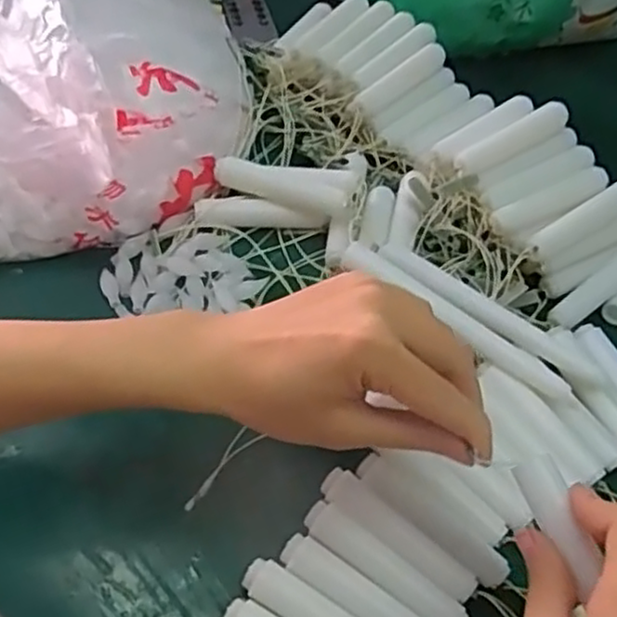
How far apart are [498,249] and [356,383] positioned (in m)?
0.22

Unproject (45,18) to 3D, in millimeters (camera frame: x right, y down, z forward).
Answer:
(-151, -166, 425)

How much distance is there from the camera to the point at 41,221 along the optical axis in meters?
0.45

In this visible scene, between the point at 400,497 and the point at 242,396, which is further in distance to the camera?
the point at 400,497

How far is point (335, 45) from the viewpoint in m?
0.55

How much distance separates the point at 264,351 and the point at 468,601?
0.536ft

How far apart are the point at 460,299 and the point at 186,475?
192mm

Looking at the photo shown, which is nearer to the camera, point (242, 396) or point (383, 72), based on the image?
point (242, 396)

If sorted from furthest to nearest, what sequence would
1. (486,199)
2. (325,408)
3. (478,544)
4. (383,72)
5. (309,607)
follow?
1. (383,72)
2. (486,199)
3. (478,544)
4. (309,607)
5. (325,408)

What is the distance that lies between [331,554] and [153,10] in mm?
383

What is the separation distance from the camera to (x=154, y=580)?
0.34m

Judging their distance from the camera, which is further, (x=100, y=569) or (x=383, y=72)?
(x=383, y=72)

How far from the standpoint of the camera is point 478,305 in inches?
17.04

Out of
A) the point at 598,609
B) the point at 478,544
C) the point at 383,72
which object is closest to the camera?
the point at 598,609

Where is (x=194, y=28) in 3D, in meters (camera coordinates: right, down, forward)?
(-0.082, -0.200, 0.534)

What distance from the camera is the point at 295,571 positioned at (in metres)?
0.33

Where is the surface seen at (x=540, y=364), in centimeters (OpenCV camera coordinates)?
(13.4, 3.3, 41.4)

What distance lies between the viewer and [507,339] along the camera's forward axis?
16.66 inches

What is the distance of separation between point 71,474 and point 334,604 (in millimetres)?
153

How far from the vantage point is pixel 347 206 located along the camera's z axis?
46.5 centimetres

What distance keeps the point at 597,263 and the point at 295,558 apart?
0.923 feet

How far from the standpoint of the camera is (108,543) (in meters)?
0.35

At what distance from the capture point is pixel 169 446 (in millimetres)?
380
